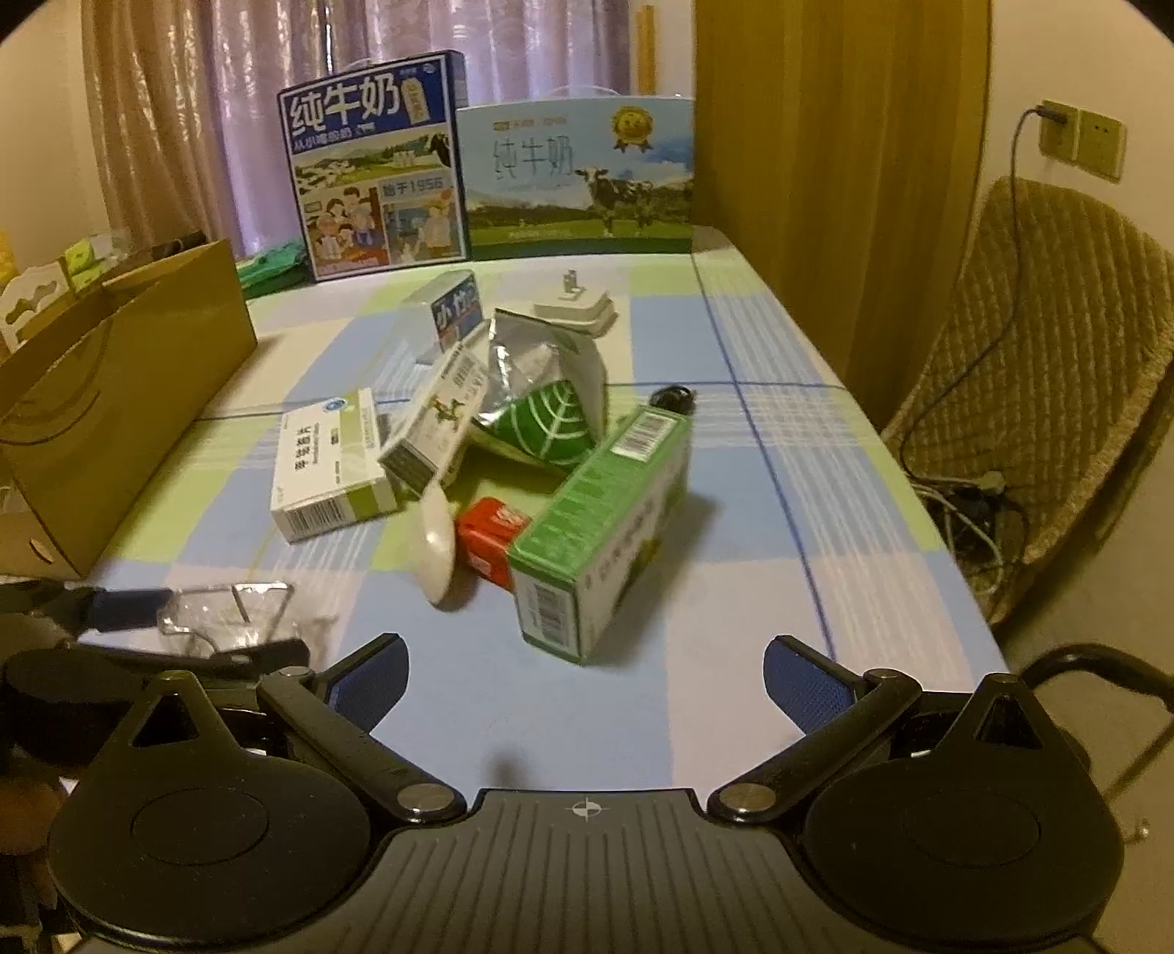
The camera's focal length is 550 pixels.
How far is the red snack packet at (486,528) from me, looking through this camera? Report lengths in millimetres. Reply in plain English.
From the lens, the red snack packet at (486,528) is about 255 millimetres away.

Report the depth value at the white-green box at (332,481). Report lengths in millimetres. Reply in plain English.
From where the picture was taken, the white-green box at (332,481) is about 287 millimetres away.

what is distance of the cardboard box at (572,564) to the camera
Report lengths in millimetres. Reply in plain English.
The z-distance from the camera to the cardboard box at (572,564) is 191 millimetres.

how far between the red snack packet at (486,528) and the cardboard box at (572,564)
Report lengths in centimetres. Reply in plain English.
In the real scene, the red snack packet at (486,528) and the cardboard box at (572,564) are separated by 7.7 centimetres, point to point.

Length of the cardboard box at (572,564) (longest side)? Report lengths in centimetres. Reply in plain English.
The true length of the cardboard box at (572,564), not its pixel size, is 12.4 centimetres.

